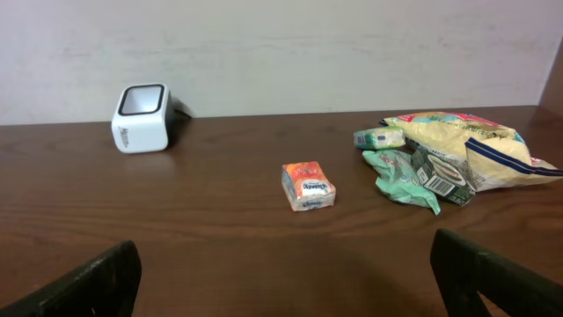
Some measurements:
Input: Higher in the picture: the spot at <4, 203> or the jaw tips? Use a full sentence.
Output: The spot at <4, 203> is higher in the picture.
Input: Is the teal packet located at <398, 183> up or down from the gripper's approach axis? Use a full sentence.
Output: To aim directly at the teal packet located at <398, 183>, the end effector must shift, in its own frame, down.
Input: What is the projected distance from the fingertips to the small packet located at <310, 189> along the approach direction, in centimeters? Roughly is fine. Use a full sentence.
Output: The small packet located at <310, 189> lies ahead of the gripper tips, along the gripper axis, by 23 cm.
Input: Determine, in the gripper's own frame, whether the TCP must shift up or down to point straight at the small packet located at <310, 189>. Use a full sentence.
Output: For pointing at the small packet located at <310, 189>, the required vertical shift in the tool frame is down.
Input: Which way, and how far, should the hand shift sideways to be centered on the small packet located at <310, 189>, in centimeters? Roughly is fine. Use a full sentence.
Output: Centering the tool tip on the small packet located at <310, 189> calls for a sideways translation of 4 cm right.
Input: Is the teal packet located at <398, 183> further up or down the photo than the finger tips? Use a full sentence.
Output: The teal packet located at <398, 183> is further up in the photo.
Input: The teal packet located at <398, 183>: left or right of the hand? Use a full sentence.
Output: Relative to my fingers, the teal packet located at <398, 183> is on my right.
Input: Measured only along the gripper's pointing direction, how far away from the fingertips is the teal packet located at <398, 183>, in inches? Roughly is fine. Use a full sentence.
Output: The forward distance from the fingertips along the gripper's pointing direction to the teal packet located at <398, 183> is 10 in.
